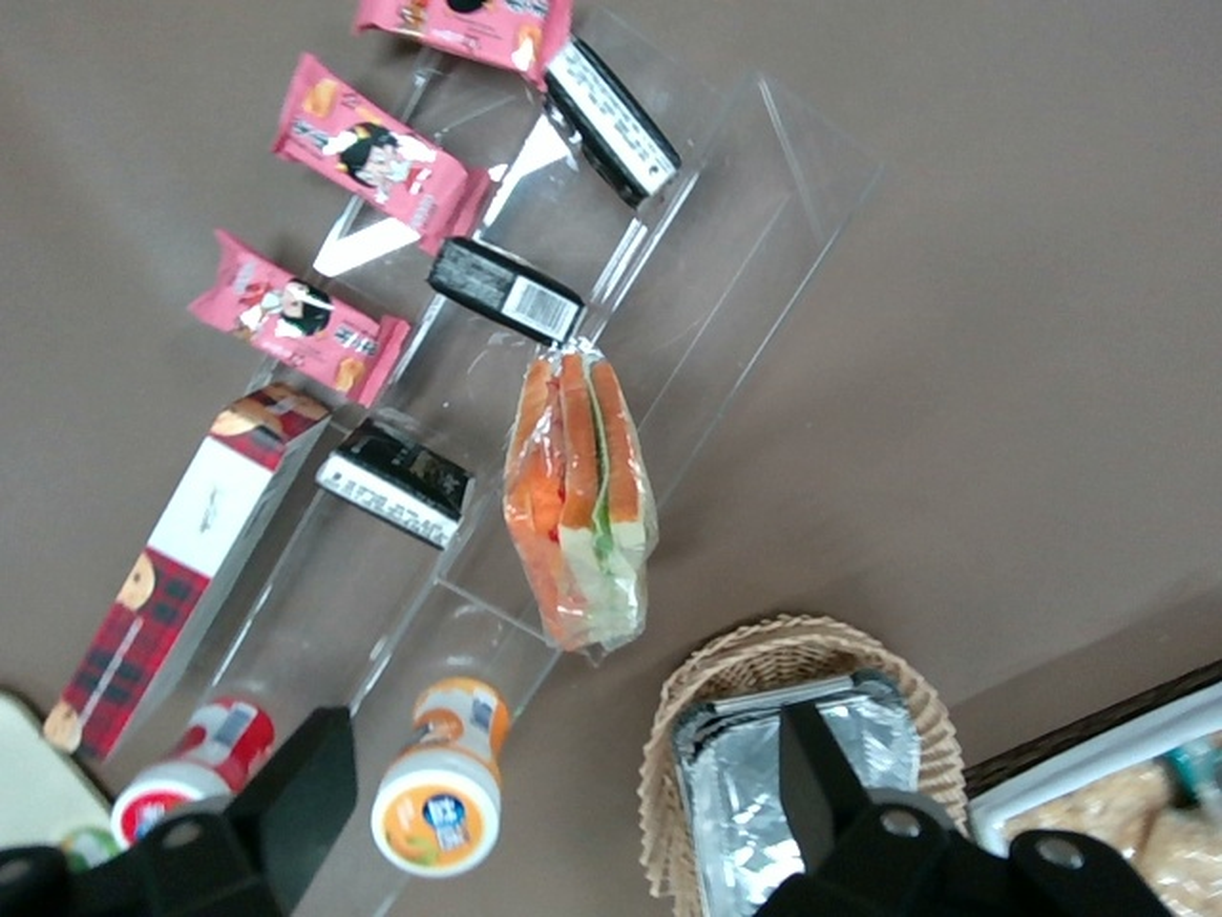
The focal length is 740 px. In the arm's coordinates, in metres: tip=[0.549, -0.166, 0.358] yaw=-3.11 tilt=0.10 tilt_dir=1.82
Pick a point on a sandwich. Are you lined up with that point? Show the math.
Sandwich: pixel (579, 493)
Going straight down, the gripper lands at: (586, 533)
Error right in the image ~ -0.003 m
Error up in the image ~ 0.013 m
Image right, in the arm's axes = (cos(yaw), sin(yaw)) = (cos(-3.11), sin(-3.11)) = (-1.000, -0.032)
Image up, in the arm's axes = (-sin(yaw), cos(yaw)) = (0.032, -1.000)
Move = error right * image right + error up * image up = -0.003 * (-1.000, -0.032) + 0.013 * (0.032, -1.000) = (0.003, -0.013) m
Target = tip + move = (0.549, -0.166) + (0.003, -0.013) = (0.552, -0.179) m
Length of the move = sqrt(0.003**2 + (-0.013)**2) = 0.013 m
Lined up (within 0.02 m)? 0.013 < 0.02, so yes
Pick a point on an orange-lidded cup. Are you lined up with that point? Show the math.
Orange-lidded cup: pixel (442, 805)
Going straight down, the gripper lands at: (586, 533)
Error right in the image ~ -0.068 m
Error up in the image ~ -0.130 m
Image right, in the arm's axes = (cos(yaw), sin(yaw)) = (cos(-3.11), sin(-3.11)) = (-1.000, -0.032)
Image up, in the arm's axes = (-sin(yaw), cos(yaw)) = (0.032, -1.000)
Move = error right * image right + error up * image up = -0.068 * (-1.000, -0.032) + (-0.130) * (0.032, -1.000) = (0.064, 0.132) m
Target = tip + move = (0.549, -0.166) + (0.064, 0.132) = (0.613, -0.034) m
Length of the move = sqrt(0.064**2 + 0.132**2) = 0.147 m
Lined up (within 0.02 m)? 0.147 >= 0.02, so no
